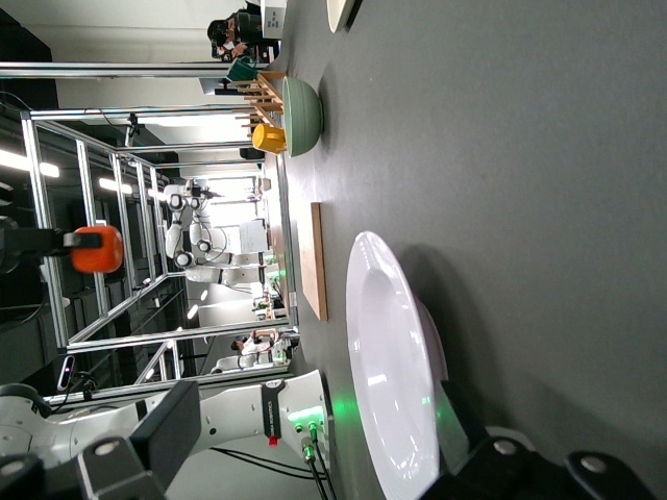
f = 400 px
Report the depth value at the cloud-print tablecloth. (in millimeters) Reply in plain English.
There isn't a cloud-print tablecloth in this view.
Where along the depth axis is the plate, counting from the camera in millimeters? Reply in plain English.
It's 368 mm away.
